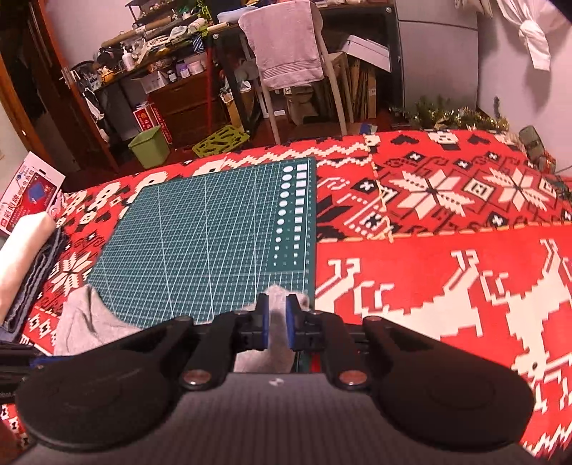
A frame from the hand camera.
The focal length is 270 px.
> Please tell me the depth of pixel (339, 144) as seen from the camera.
Approximately 14.0 inches.
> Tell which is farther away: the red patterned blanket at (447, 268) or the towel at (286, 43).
The towel.
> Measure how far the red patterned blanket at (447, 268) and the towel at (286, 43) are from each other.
Approximately 39.1 inches.
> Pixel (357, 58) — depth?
Approximately 44.3 inches.
